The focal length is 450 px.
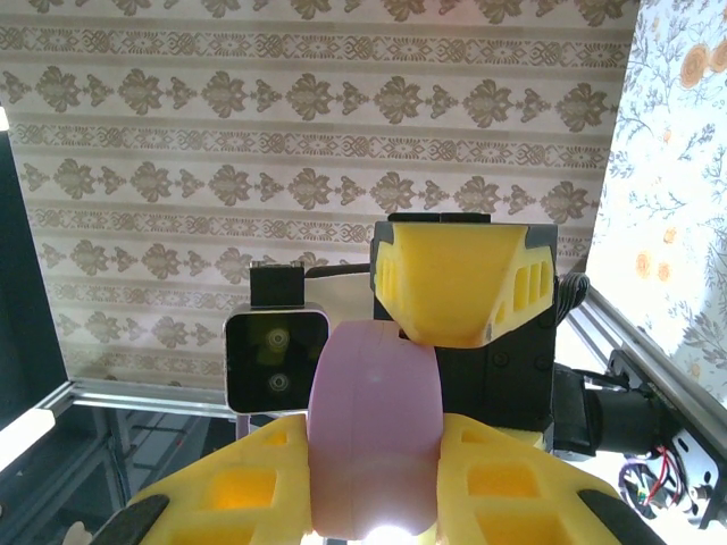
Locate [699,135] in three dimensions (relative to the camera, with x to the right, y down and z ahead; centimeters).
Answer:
(31.1, -12.8, 41.1)

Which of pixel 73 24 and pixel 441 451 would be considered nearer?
pixel 441 451

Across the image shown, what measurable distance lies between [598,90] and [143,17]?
2.244 ft

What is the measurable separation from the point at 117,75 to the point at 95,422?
3.400 metres

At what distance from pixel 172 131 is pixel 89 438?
3450mm

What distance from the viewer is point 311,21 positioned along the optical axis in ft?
2.118

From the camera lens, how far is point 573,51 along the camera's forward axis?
2.059 feet

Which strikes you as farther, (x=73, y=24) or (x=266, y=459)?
(x=73, y=24)

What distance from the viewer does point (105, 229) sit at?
2.553 ft

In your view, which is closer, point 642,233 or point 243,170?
point 642,233

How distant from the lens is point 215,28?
659 mm

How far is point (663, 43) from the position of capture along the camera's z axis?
18.79 inches

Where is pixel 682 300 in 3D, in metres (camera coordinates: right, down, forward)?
(0.302, 0.027, 0.421)

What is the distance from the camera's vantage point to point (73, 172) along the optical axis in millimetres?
746

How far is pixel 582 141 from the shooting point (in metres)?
0.666

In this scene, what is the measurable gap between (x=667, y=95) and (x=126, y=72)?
740 mm

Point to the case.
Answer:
(372, 433)

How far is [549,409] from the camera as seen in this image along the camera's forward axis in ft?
0.538
